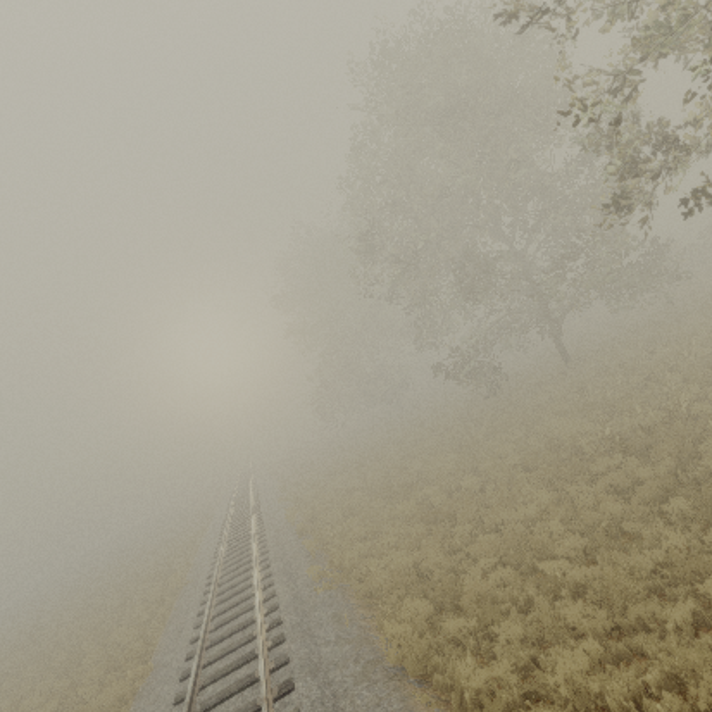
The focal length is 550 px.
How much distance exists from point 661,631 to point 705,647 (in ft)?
2.37

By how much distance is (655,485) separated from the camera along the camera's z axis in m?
10.6

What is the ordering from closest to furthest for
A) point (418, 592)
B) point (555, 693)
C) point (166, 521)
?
point (555, 693)
point (418, 592)
point (166, 521)

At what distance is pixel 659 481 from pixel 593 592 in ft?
8.77

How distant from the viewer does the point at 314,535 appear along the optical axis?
1841 centimetres

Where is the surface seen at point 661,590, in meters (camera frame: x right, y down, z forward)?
(4.35, 3.42, 8.34)

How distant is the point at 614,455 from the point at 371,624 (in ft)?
21.2

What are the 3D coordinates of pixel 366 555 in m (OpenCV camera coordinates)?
(0.22, 5.67, 15.41)

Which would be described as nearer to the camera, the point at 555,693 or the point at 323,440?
the point at 555,693

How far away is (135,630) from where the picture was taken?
18018mm

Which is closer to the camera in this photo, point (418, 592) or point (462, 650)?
point (462, 650)

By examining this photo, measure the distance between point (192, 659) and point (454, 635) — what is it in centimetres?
706

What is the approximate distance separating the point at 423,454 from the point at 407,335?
24443mm

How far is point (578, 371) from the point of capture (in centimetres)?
2715

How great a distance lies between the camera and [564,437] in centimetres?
1649

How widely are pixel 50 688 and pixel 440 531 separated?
46.0ft

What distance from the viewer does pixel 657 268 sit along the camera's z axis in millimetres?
26778

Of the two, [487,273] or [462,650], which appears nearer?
[462,650]

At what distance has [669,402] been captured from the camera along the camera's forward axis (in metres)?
15.7

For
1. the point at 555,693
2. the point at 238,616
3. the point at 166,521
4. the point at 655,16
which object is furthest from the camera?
the point at 166,521

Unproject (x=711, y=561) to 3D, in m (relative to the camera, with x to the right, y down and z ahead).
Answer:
(4.71, 2.78, 7.83)

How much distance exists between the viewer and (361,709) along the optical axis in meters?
7.77
